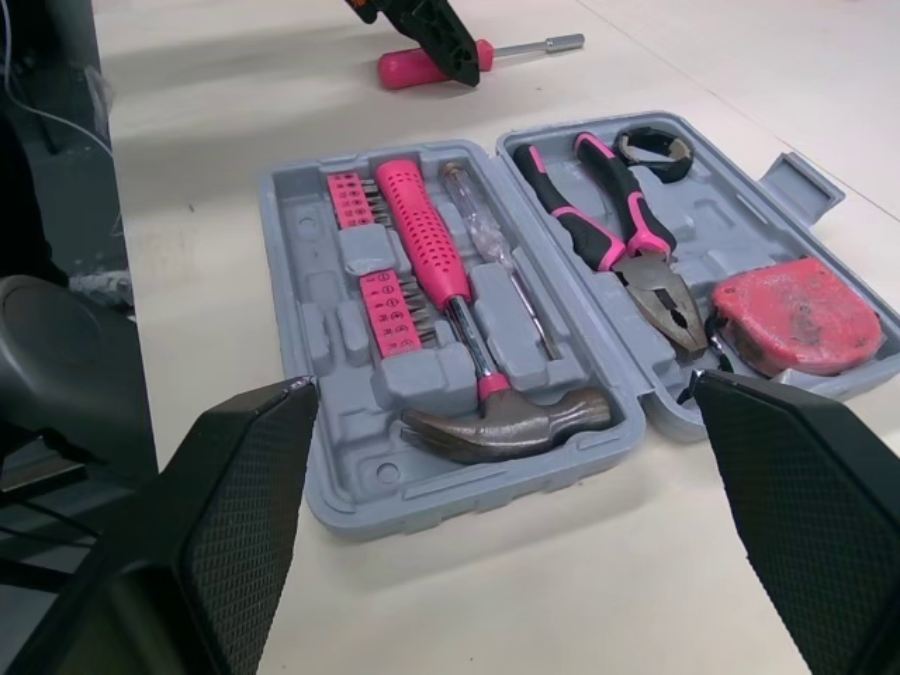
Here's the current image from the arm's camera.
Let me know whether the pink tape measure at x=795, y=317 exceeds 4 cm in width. Yep.
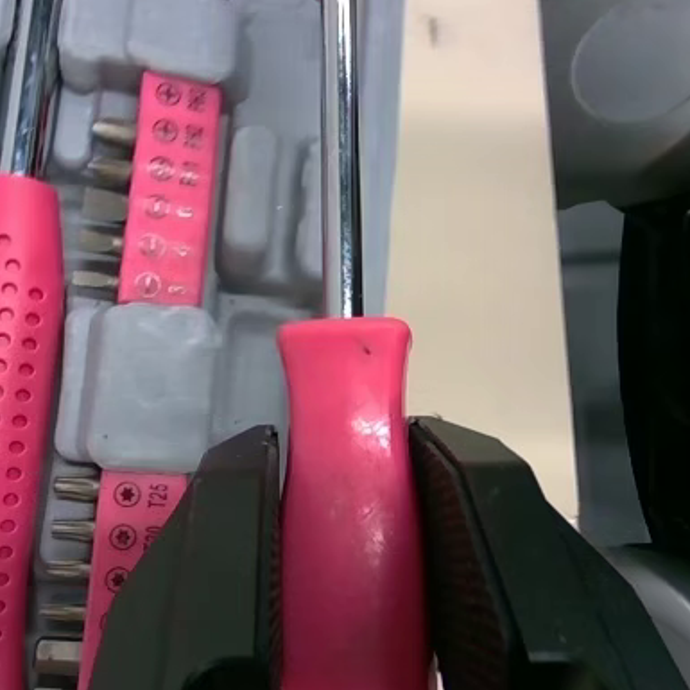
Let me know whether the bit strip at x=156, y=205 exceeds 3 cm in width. Nope.
